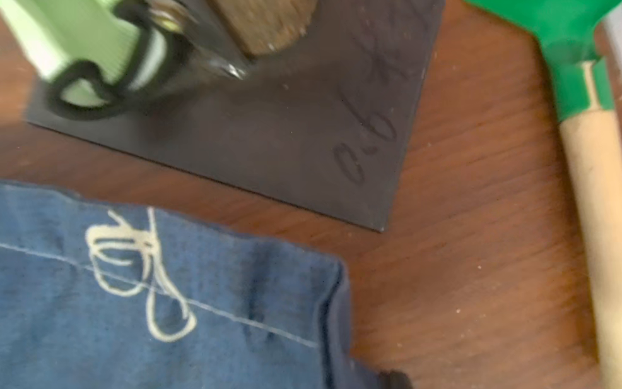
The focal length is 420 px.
what is distance of the point at (331, 386) to the camera
Reply in plain English. Approximately 5.4 in.
What's the distance to the point at (298, 116) from the camera position? Reply in plain English. That's 6.3 in.
How far does the green hand rake at (593, 146) lie from the point of view of this shot? Reply in plain English. Looks like 5.4 in.
For this image, determine the depth of the pillowcase at (28, 367). Reply in plain English. 6.2 in from the camera.
Along the viewing direction, how far away is the point at (141, 385)? Reply in plain English. Close to 6.0 in.
What's the camera's distance to the point at (364, 237)? Reply in plain English. Roughly 6.3 in.
